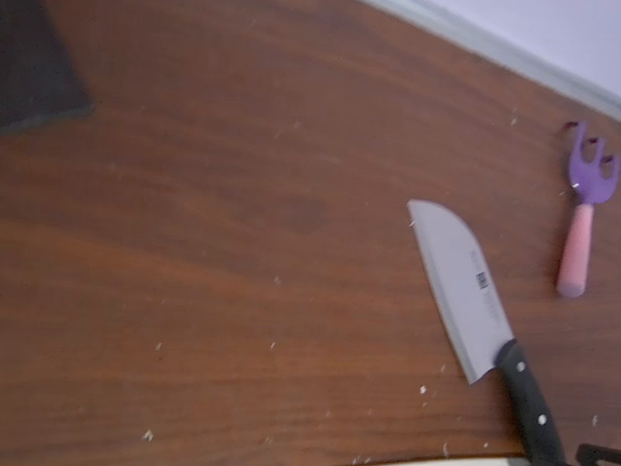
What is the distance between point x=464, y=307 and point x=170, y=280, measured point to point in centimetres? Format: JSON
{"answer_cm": 24.1}

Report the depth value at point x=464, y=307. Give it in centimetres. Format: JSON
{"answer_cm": 36.5}

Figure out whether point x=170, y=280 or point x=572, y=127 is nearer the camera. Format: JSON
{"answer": "point x=170, y=280"}

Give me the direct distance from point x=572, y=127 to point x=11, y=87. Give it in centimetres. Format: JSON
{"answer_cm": 54.7}

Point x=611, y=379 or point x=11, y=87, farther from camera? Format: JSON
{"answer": "point x=611, y=379"}

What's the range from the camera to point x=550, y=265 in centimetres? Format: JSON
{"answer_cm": 43.0}

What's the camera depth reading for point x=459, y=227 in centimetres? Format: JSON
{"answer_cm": 38.7}

